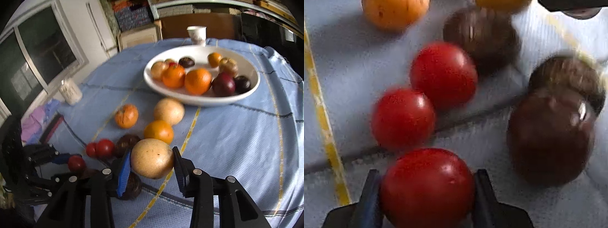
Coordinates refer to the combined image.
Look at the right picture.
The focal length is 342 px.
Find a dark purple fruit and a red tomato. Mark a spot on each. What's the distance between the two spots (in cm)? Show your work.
Dark purple fruit: at (549, 140), depth ≈ 12.2 cm
Red tomato: at (427, 190), depth ≈ 10.2 cm
Offset in the image plane ≈ 4.7 cm
Depth offset = 12.2 - 10.2 = 2.0 cm
Distance = sqrt(offset in the image plane^2 + depth offset^2) = sqrt(4.7^2 + 2.0^2) = 5.1 cm
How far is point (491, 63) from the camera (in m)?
0.174
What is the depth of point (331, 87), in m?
0.171
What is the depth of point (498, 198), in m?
0.137
